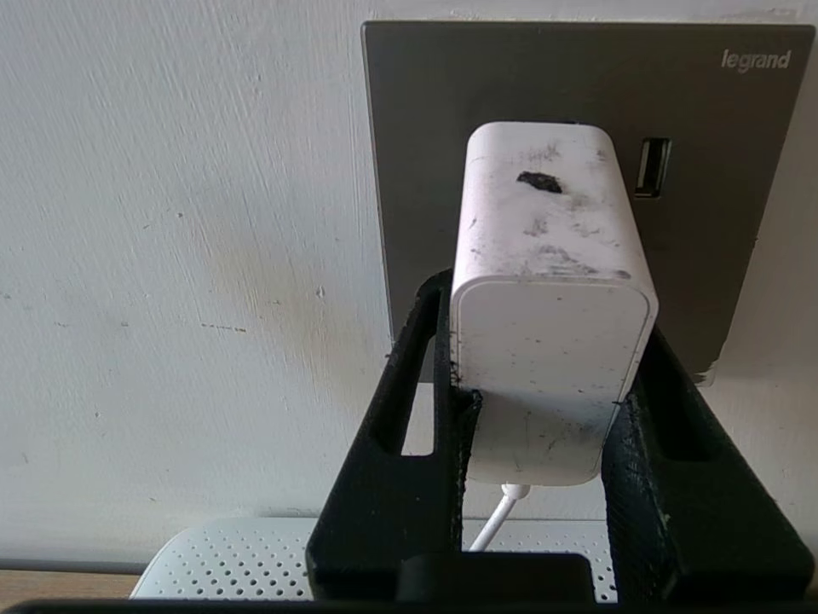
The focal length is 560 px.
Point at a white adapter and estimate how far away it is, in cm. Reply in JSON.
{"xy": [553, 305], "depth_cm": 8.5}
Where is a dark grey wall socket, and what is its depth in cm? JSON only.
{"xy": [685, 86], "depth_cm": 11.9}
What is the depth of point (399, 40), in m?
0.117
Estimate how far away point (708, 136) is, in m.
0.124
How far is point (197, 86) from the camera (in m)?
0.136
